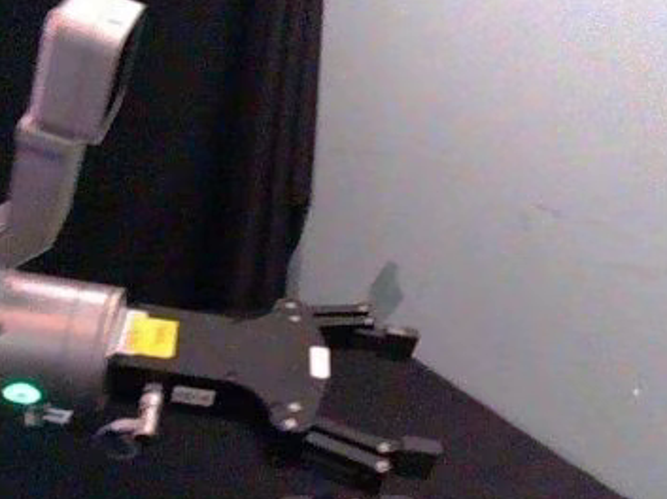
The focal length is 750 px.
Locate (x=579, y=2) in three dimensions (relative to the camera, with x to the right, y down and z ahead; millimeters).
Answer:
(189, -189, 585)

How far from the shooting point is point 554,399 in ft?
1.967

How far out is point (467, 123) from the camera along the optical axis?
0.700m

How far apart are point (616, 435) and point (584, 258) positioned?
0.135m

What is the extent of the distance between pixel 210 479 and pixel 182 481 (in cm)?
1.9

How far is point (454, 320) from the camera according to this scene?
2.342ft

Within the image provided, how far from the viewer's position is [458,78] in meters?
0.715

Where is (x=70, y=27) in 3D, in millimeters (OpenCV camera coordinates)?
(-82, -69, 233)

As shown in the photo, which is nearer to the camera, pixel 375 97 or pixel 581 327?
pixel 581 327

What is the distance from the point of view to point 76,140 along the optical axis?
25.7 cm

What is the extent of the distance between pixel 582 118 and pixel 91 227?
24.19 inches

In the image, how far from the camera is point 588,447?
1.868 feet

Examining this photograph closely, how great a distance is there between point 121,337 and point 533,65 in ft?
1.446

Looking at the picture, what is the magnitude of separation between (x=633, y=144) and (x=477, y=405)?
0.854 feet

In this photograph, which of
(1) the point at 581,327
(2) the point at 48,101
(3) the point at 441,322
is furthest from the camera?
(3) the point at 441,322

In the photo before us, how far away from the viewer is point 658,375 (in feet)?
1.692

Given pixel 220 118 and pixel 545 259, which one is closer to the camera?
pixel 545 259

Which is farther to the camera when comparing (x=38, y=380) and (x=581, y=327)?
(x=581, y=327)

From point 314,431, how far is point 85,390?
0.100 meters

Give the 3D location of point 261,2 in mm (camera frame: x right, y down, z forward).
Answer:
(-90, -308, 943)

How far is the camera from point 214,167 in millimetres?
984

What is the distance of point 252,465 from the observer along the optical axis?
19.93 inches

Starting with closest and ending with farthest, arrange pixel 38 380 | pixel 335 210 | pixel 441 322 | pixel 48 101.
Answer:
pixel 48 101 < pixel 38 380 < pixel 441 322 < pixel 335 210
